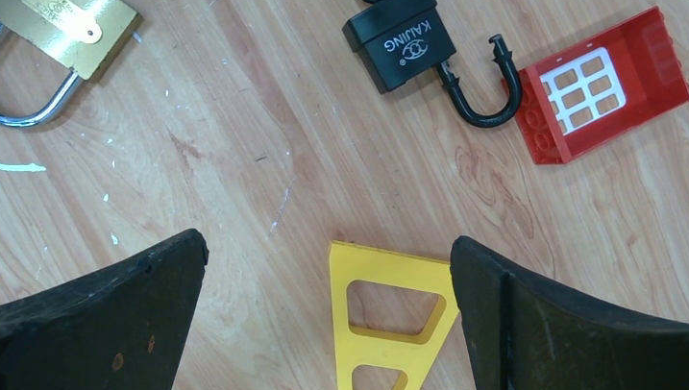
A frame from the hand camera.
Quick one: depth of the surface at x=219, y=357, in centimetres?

around 26.6 centimetres

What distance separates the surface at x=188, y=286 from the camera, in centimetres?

around 13.3 centimetres

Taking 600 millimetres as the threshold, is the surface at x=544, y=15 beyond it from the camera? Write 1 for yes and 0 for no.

0

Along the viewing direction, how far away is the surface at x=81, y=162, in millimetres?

around 249 millimetres

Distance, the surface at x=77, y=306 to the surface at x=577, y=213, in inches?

around 11.9 inches

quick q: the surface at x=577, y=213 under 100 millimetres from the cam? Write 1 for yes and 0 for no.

0

